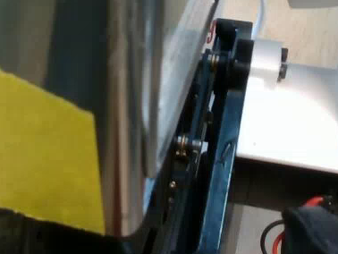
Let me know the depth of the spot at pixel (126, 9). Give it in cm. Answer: ~8 centimeters
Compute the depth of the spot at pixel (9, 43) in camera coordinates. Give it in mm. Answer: ~90 millimeters
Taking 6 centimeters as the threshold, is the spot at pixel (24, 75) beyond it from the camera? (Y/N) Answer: Y
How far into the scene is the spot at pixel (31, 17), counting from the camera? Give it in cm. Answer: ~9 centimeters
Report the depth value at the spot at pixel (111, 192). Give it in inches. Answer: ~4 inches
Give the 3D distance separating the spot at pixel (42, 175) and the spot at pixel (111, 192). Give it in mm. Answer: ~14 millimeters
